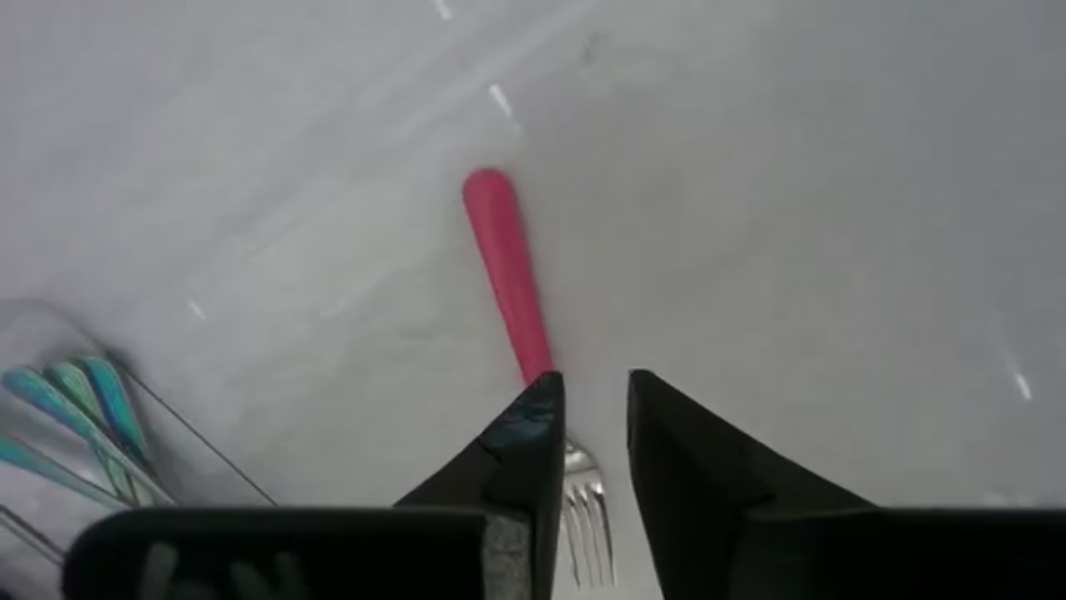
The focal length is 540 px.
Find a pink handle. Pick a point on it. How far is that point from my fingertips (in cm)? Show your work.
Where the fingertips would meet: pixel (587, 399), depth ≈ 11.0 cm
Pink handle: pixel (490, 199), depth ≈ 20.6 cm
Forward = object depth − fingertip depth = 20.6 − 11.0 = 9.6 cm
Right of the fingertips ≈ -2.8 cm
Down from the fingertips ≈ -5.9 cm
Straight-line distance = √(forward² + right² + down²) = √(9.6² + (-2.8)² + (-5.9)²) = 11.6 cm
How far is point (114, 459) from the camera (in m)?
0.246
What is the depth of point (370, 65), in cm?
19.7
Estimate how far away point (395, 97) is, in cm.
20.0
